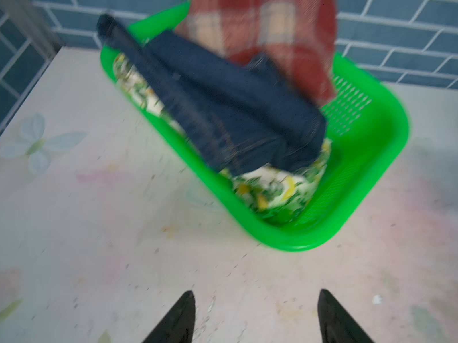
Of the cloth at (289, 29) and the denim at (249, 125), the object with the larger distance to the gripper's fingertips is the cloth.
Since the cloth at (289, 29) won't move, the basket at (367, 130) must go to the left in the image to meet it.
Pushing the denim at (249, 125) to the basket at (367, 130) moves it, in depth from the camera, farther
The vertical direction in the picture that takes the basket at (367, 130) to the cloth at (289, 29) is up.
